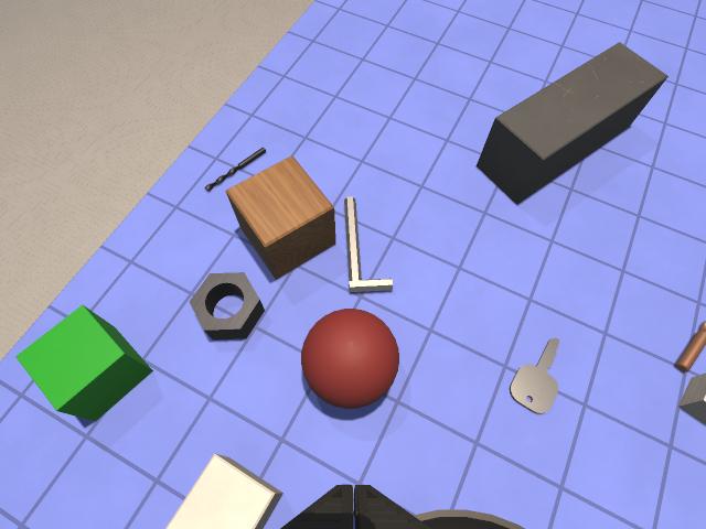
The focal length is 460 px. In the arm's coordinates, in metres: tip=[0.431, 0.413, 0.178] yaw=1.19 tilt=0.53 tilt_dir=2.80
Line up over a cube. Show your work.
Cube: at (284, 216)
Where the gripper would land: (351, 493)
Error right in the picture ≈ -0.044 m
Error up in the picture ≈ 0.153 m
Picture right, in the arm's axes = (cos(yaw), sin(yaw)) = (cos(1.19), sin(1.19)) = (0.372, 0.928)
Picture up, in the arm's axes = (-sin(yaw), cos(yaw)) = (-0.928, 0.372)
Move = error right × picture right + error up × picture up = -0.044 × (0.372, 0.928) + 0.153 × (-0.928, 0.372) = (-0.158, 0.016) m
Target = tip + move = (0.431, 0.413) + (-0.158, 0.016) = (0.273, 0.429) m
Distance to move = √((-0.158)² + 0.016²) = 0.159 m
Lined up to begin with (within 0.02 m)? 0.159 ≥ 0.02, so no
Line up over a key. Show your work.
Key: at (536, 381)
Where the gripper would land: (351, 493)
Error right in the picture ≈ 0.116 m
Error up in the picture ≈ 0.064 m
Picture right, in the arm's axes = (cos(yaw), sin(yaw)) = (cos(1.19), sin(1.19)) = (0.372, 0.928)
Picture up, in the arm's axes = (-sin(yaw), cos(yaw)) = (-0.928, 0.372)
Move = error right × picture right + error up × picture up = 0.116 × (0.372, 0.928) + 0.064 × (-0.928, 0.372) = (-0.016, 0.131) m
Target = tip + move = (0.431, 0.413) + (-0.016, 0.131) = (0.415, 0.544) m
Distance to move = √((-0.016)² + 0.131²) = 0.132 m
Lined up to begin with (within 0.02 m)? 0.132 ≥ 0.02, so no
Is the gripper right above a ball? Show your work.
Ball: at (350, 358)
Where the gripper would land: (351, 493)
Error right in the picture ≈ -0.002 m
Error up in the picture ≈ 0.063 m
Picture right, in the arm's axes = (cos(yaw), sin(yaw)) = (cos(1.19), sin(1.19)) = (0.372, 0.928)
Picture up, in the arm's axes = (-sin(yaw), cos(yaw)) = (-0.928, 0.372)
Move = error right × picture right + error up × picture up = -0.002 × (0.372, 0.928) + 0.063 × (-0.928, 0.372) = (-0.059, 0.022) m
Target = tip + move = (0.431, 0.413) + (-0.059, 0.022) = (0.372, 0.435) m
Distance to move = √((-0.059)² + 0.022²) = 0.063 m
Lined up (within 0.02 m)? 0.063 ≥ 0.02, so no
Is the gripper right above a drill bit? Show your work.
Drill bit: at (236, 168)
Where the gripper would land: (351, 493)
Error right in the picture ≈ -0.091 m
Error up in the picture ≈ 0.225 m
Picture right, in the arm's axes = (cos(yaw), sin(yaw)) = (cos(1.19), sin(1.19)) = (0.372, 0.928)
Picture up, in the arm's axes = (-sin(yaw), cos(yaw)) = (-0.928, 0.372)
Move = error right × picture right + error up × picture up = -0.091 × (0.372, 0.928) + 0.225 × (-0.928, 0.372) = (-0.243, -0.001) m
Target = tip + move = (0.431, 0.413) + (-0.243, -0.001) = (0.188, 0.412) m
Distance to move = √((-0.243)² + (-0.001)²) = 0.243 m
Lined up (within 0.02 m)? 0.243 ≥ 0.02, so no
